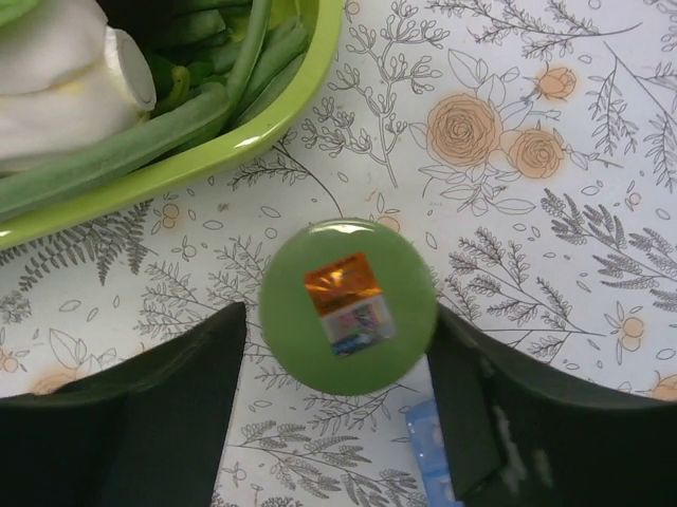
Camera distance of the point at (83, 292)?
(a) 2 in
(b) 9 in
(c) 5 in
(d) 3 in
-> (b) 9 in
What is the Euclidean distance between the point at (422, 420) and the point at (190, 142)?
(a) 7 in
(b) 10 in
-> (a) 7 in
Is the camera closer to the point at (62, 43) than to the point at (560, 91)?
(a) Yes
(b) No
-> (a) Yes
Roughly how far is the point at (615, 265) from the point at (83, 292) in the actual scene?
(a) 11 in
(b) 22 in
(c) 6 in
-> (a) 11 in
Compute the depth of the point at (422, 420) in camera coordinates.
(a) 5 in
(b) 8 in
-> (b) 8 in
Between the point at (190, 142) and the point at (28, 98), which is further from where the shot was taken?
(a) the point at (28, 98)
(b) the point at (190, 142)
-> (b) the point at (190, 142)
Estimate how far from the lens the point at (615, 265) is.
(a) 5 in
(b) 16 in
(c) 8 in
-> (c) 8 in
